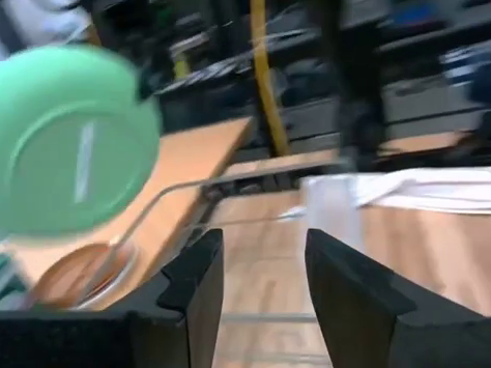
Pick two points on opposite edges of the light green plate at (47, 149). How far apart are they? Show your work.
Real span: about 20.6 cm
Edge pixels: (46, 47), (46, 235)
Apparent span = 235 - 47 = 188 px
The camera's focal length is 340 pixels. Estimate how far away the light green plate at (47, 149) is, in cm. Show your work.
Distance from the camera = focal length * real span / apparent span = 340 * 20.6 / 188 = 37.3 cm
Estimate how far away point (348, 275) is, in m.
0.074
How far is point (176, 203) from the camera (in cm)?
92.0
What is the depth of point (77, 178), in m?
0.379
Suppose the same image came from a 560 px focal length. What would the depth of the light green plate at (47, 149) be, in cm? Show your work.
Distance from the camera = focal length * real span / apparent span = 560 * 20.6 / 188 = 61.4 cm
